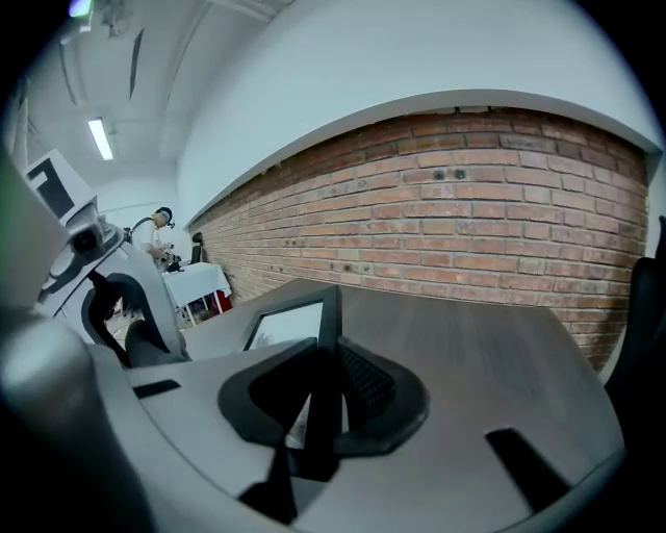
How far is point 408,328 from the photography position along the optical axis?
405mm

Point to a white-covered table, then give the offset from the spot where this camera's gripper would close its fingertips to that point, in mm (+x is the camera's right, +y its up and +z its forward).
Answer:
[199,284], offset (-1412, -187, 1294)

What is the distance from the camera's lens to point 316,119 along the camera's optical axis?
1.553 ft

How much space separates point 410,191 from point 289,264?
77.5 centimetres

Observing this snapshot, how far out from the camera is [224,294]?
5.494ft

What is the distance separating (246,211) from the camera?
114.5cm

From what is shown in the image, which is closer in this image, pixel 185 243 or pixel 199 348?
pixel 199 348

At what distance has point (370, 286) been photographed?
68.7 cm

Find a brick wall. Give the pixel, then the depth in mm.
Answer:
(468,199), 394 mm

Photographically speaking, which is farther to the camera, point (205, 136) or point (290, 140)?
point (205, 136)

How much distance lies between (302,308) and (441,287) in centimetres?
57.6

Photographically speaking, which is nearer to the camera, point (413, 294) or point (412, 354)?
point (412, 354)

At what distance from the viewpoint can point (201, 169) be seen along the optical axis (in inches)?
50.38

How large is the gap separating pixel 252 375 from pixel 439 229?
0.61 metres

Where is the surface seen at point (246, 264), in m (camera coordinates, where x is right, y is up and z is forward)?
(-0.781, -0.022, 1.350)

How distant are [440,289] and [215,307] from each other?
90.69 inches

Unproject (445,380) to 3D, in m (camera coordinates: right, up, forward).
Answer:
(0.229, -0.235, 0.226)

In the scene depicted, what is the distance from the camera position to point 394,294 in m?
0.62

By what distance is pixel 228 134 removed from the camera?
2.734 ft
